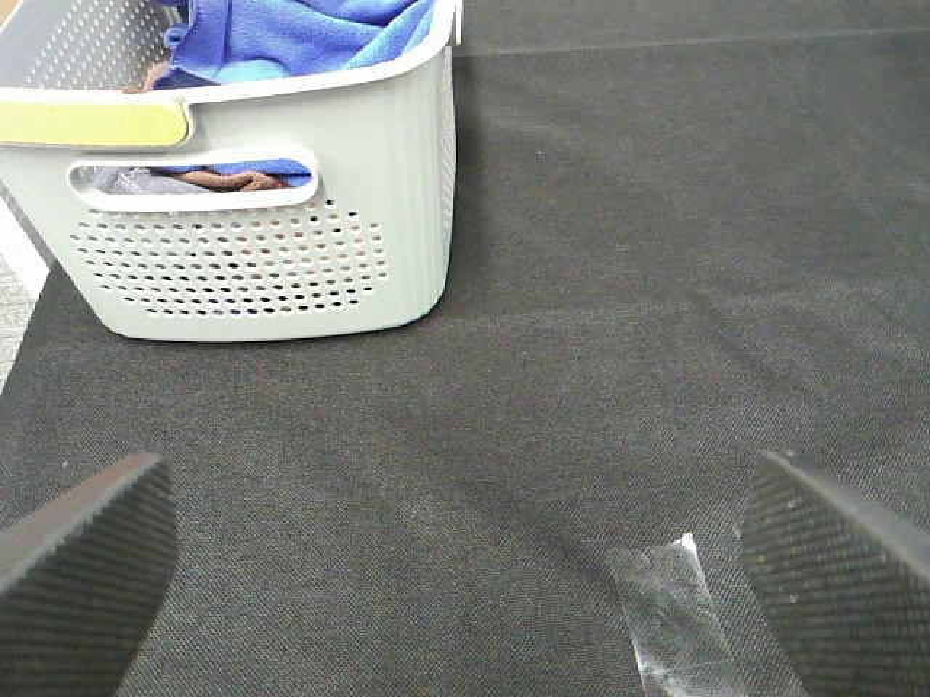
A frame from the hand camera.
Q1. What lateral offset separates the white bin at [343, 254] from the gripper's fingertips (cm)?
A1. 6.4 to the left

Q2. Along the approach direction, how far is the white bin past the fingertips (cm)? Number only.
A2. 29.8

